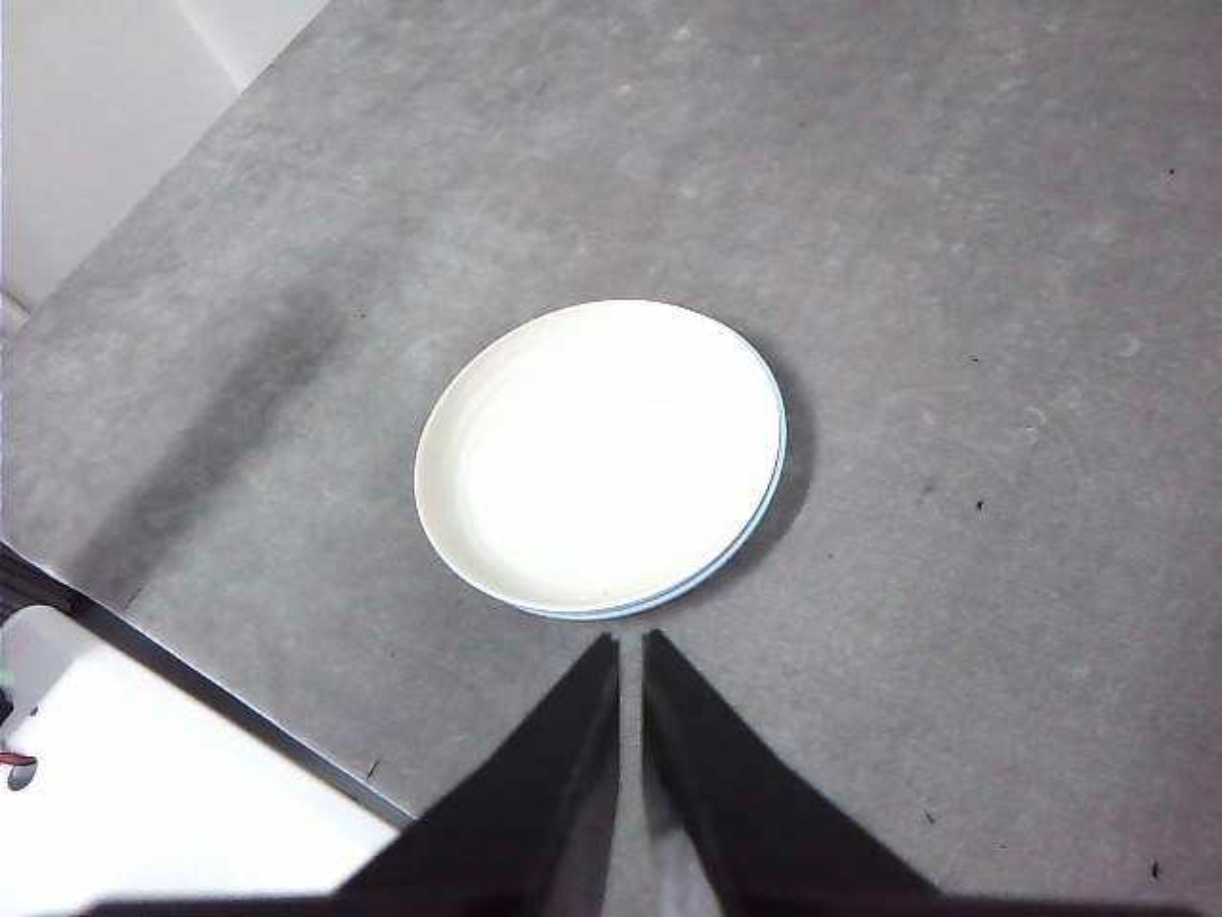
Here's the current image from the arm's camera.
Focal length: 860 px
> Is the blue plate at (758, 516) narrow enough to fit between fingers with a 15 centimeters opening? Return a boolean.
False
> How do I get the blue plate at (758, 516) to the location of the white plate at (602, 453)? Answer in camera directions: left/right, up/down, forward/back. (Unit: centimetres) Roughly is fine. Positive means right and up and forward.
[-8, +3, +5]
